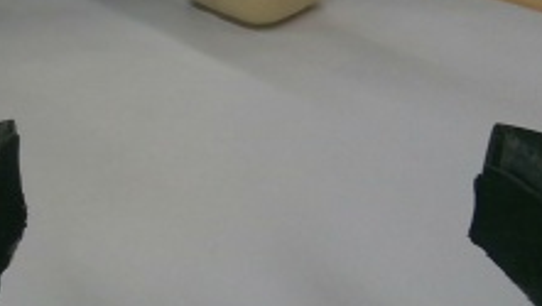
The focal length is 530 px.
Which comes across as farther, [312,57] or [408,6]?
[408,6]

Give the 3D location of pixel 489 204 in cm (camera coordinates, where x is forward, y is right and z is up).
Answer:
(9.7, 3.6, -0.9)

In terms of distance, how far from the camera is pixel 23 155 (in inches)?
9.37

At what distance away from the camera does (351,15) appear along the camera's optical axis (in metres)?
0.390

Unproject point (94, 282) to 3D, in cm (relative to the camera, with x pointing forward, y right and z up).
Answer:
(18.8, -6.4, -4.7)

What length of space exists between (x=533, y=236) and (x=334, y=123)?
195 mm

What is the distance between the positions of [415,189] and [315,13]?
186 mm

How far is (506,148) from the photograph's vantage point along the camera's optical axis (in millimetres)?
93

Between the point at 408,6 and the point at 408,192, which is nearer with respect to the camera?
the point at 408,192

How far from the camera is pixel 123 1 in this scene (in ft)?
1.266

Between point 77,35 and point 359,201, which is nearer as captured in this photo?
point 359,201

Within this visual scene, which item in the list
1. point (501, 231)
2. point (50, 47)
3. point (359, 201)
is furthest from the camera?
point (50, 47)

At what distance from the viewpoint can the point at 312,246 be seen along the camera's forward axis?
0.703 feet

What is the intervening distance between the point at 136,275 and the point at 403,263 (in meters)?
0.100

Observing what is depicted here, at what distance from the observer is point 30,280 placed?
186 mm

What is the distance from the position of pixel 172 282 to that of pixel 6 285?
0.060 metres

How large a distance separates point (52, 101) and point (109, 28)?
93 millimetres

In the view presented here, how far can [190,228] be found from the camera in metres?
0.214

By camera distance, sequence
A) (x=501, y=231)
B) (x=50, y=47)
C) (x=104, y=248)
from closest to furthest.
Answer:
1. (x=501, y=231)
2. (x=104, y=248)
3. (x=50, y=47)

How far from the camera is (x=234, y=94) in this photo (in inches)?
11.63

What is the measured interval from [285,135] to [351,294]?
95 millimetres

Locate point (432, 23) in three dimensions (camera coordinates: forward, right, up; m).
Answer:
(0.388, 0.112, 0.092)

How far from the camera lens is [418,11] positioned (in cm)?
40.5
